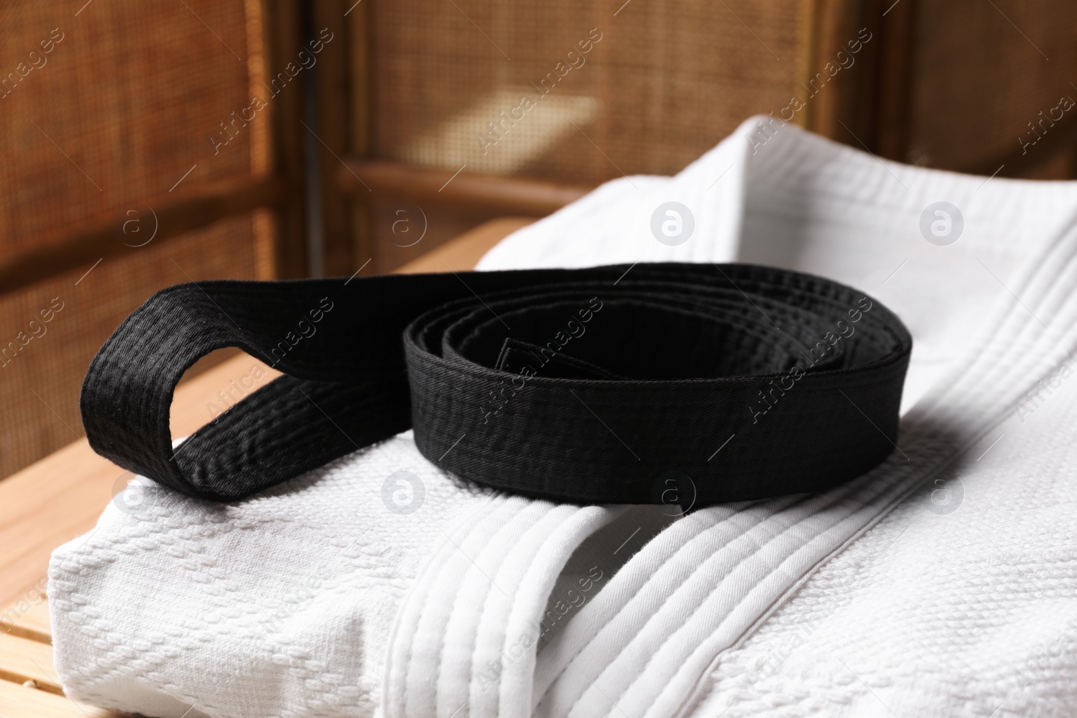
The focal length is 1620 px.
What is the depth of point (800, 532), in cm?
50.1
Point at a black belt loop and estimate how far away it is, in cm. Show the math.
Location: (520, 380)
Endpoints: (87, 380), (902, 380)
Size in the image = 902 - 87 = 815 px
Physical size: about 27.0 cm
Distance from the camera = focal length * physical size / size in the image = 1620 * 27.0 / 815 = 53.7 cm
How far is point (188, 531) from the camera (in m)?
0.491
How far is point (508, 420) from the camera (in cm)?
50.7
